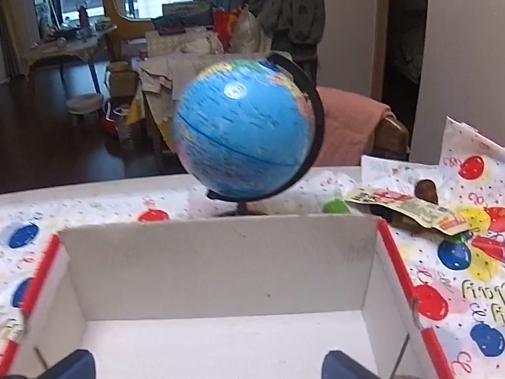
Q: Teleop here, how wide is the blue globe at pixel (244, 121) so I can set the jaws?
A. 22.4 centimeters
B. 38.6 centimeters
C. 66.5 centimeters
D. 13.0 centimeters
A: D.
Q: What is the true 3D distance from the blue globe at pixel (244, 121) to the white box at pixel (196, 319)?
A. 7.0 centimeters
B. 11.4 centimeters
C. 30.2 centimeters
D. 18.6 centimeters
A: D.
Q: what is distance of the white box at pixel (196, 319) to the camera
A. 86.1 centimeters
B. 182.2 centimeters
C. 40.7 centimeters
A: C.
